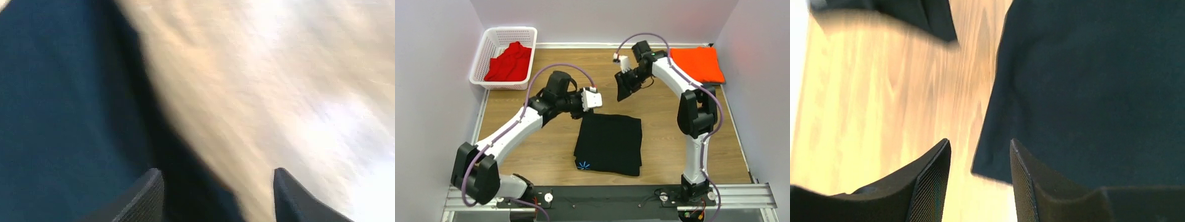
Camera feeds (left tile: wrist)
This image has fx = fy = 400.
(1) How far is it, along the gripper's heading, from the fingertips to the black t-shirt at (19, 133)?
Solution: 10 centimeters more.
(2) Does the black t-shirt at (19, 133) appear on the left or right relative to the tool tip?
Solution: From what I can see, left.
